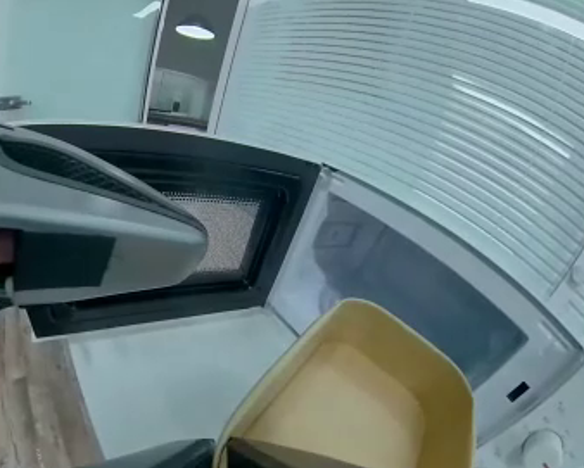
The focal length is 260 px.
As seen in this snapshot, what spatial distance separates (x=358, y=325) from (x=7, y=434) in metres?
1.19

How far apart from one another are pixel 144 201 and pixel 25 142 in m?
0.05

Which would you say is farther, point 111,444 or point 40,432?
point 40,432

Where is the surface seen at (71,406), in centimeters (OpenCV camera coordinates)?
(-81.2, 61.2, 59.1)

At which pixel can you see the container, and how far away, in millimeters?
(361, 401), 154 millimeters

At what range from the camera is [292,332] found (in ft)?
1.36

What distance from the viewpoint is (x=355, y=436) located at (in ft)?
0.45

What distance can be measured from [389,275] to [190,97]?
1.96 m

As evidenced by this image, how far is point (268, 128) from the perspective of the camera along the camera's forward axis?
34.42 inches

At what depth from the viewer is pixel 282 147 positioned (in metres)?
0.84

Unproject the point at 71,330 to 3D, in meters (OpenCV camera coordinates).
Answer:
(-0.260, 0.102, 0.222)

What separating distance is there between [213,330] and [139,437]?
0.19 metres

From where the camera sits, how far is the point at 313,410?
0.14 m

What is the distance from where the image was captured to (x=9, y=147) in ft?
0.20

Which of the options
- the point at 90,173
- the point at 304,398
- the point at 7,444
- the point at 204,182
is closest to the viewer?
the point at 90,173

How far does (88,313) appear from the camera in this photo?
0.24m

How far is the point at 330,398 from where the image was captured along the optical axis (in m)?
0.15
